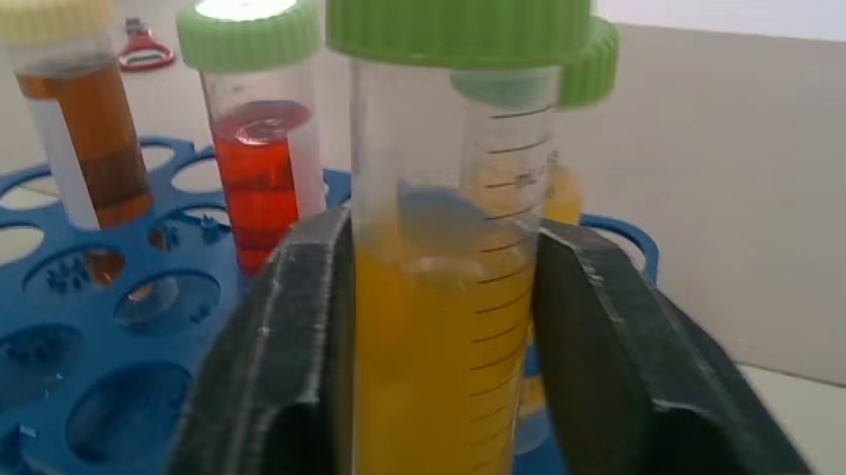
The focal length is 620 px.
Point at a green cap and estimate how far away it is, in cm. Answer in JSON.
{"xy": [423, 10], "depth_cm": 6.7}
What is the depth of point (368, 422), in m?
0.093
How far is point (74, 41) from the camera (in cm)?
17.8
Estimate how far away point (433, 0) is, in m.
0.066
